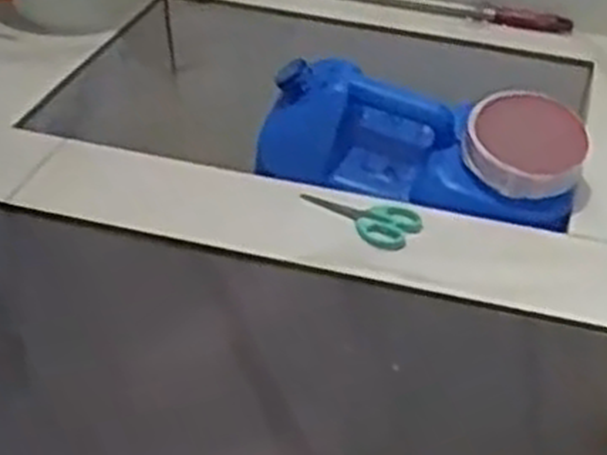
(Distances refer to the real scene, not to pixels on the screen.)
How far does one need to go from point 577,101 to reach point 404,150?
0.34 m

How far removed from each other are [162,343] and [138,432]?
14.7cm

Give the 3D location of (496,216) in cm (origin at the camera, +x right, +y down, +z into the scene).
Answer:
(18.3, -1.0, 98.8)

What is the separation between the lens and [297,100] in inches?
40.63

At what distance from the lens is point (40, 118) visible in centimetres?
109.7

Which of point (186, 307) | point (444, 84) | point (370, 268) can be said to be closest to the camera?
point (370, 268)

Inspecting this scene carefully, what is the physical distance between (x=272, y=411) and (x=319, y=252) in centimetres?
24.4

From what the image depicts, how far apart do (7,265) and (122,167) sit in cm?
14.6

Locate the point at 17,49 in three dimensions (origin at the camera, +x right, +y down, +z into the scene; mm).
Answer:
(-323, -202, 1196)

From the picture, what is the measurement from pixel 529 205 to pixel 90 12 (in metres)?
0.58

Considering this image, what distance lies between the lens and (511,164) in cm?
101.2

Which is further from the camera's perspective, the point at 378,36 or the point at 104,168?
the point at 378,36

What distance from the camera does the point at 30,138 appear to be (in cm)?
107.5

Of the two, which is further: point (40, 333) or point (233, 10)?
point (233, 10)

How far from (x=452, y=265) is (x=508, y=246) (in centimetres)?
6.1

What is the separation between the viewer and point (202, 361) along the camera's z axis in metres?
1.07

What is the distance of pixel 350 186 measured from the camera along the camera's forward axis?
3.397 feet

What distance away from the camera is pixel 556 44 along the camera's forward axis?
4.249ft

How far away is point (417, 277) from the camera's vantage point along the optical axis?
91.0 cm

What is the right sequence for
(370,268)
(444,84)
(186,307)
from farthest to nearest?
(444,84)
(186,307)
(370,268)

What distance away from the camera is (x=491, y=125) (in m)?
1.02

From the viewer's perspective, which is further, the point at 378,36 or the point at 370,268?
the point at 378,36

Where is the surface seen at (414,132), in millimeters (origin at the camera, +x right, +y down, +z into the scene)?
(110, -94, 1037)
